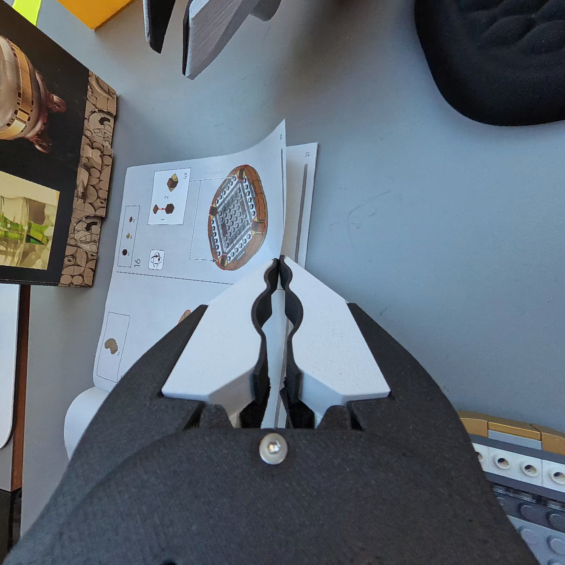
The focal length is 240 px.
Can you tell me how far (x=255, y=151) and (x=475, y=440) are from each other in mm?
199

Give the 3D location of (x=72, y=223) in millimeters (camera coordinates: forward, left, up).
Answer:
(202, 178, 49)

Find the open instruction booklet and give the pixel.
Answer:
(168,289)

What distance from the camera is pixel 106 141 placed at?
224mm

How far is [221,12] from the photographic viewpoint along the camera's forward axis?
0.11 meters

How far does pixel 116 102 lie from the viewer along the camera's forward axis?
0.765 feet

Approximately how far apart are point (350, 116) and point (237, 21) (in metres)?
0.08

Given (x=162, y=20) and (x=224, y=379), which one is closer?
(x=224, y=379)

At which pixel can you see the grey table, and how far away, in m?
(413, 242), 0.130 m

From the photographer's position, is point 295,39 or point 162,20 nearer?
point 162,20

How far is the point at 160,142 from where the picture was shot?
0.21 meters

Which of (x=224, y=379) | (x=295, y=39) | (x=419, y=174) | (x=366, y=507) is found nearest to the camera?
(x=366, y=507)

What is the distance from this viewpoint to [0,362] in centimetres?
26.0

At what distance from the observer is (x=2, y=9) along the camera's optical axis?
0.16 meters

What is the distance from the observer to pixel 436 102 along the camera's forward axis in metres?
0.13

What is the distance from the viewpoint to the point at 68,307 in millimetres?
231

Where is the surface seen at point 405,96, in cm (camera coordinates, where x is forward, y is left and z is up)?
(13.8, -7.0, 10.7)

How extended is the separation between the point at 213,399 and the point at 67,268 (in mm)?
218

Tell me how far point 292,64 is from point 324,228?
4.76 inches
